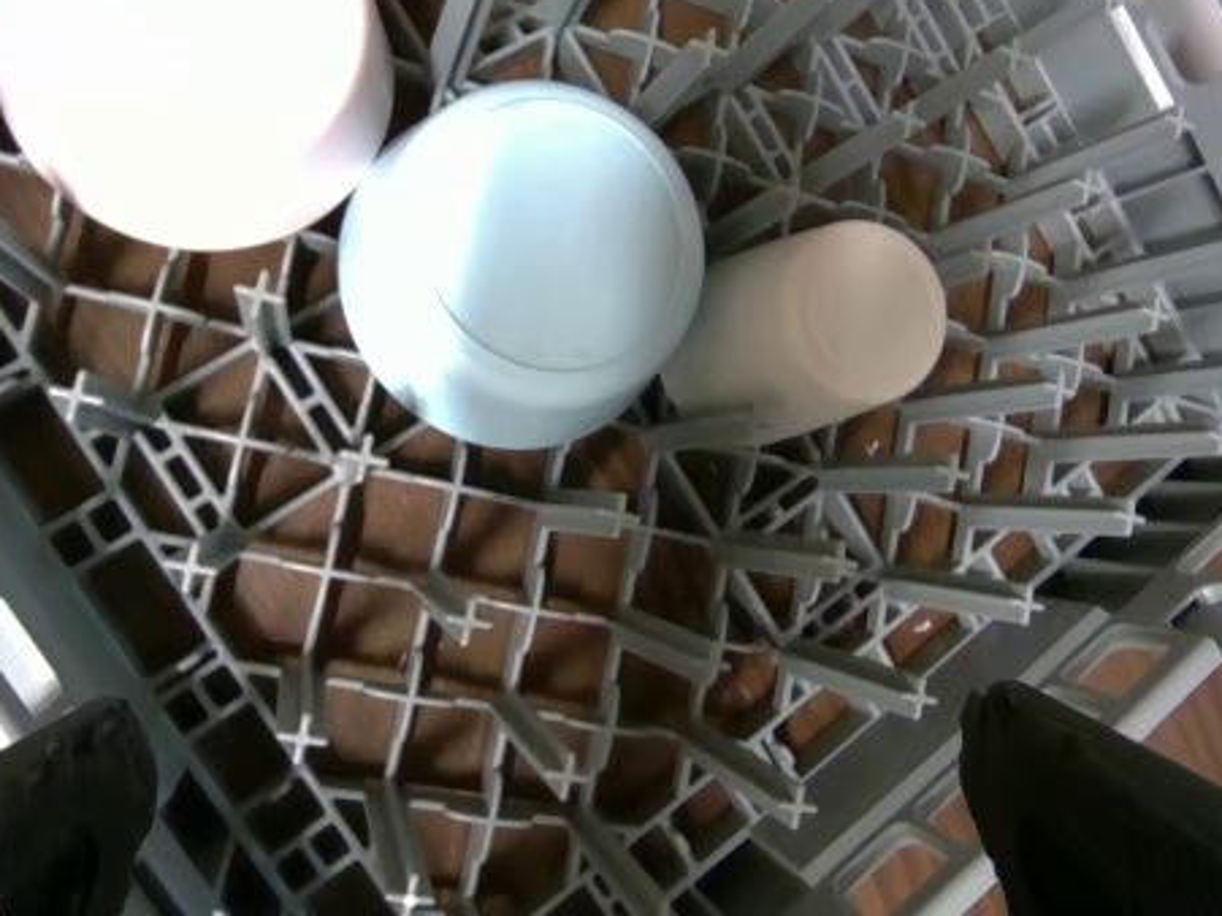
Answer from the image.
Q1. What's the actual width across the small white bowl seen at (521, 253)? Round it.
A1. Approximately 0.11 metres

